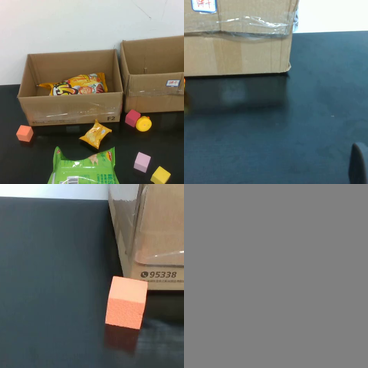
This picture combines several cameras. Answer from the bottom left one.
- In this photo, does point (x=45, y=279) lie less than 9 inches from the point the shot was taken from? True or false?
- false
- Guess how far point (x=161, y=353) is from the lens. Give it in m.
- 0.407 meters
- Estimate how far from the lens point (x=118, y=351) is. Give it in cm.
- 40.4 centimeters
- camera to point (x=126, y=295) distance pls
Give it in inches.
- 16.5 inches
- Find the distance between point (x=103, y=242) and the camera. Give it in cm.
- 55.7 centimeters
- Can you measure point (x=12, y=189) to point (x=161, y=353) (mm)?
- 355 millimeters
